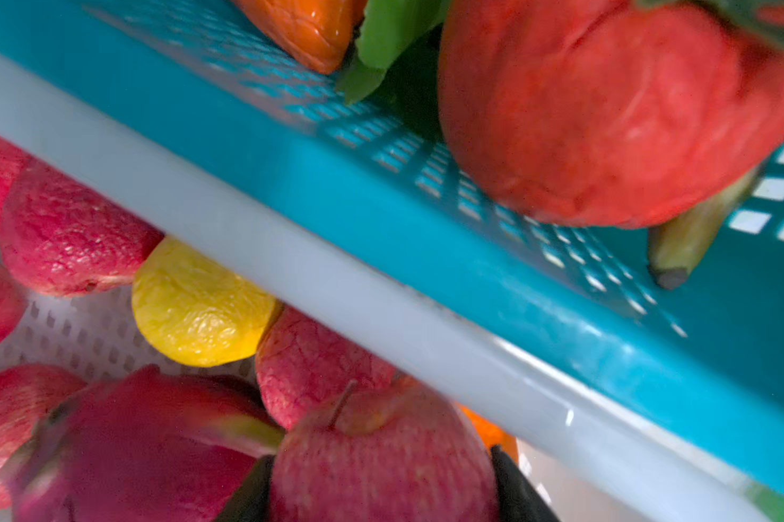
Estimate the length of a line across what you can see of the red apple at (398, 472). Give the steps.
Real size ~ 4.8 cm
Edges: (273, 472), (494, 472)
Size in the image = 494 - 273 = 221 px
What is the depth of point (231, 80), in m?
0.071
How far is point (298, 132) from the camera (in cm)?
6.4
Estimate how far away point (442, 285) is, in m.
0.065
